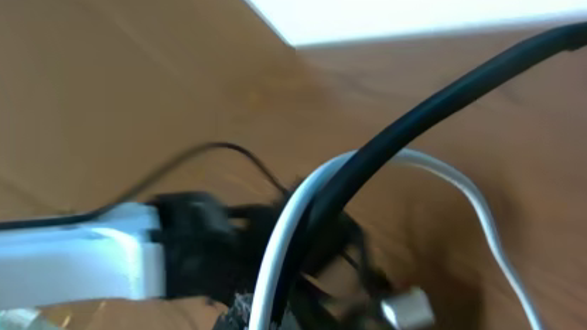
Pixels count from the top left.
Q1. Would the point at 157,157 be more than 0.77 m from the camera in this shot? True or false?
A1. true

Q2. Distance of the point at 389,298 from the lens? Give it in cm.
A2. 40.7

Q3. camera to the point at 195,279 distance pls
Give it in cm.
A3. 31.7

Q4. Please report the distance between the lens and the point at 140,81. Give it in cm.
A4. 94.4

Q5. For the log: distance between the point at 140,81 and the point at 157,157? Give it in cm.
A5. 16.8

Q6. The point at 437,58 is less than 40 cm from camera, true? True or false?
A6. false

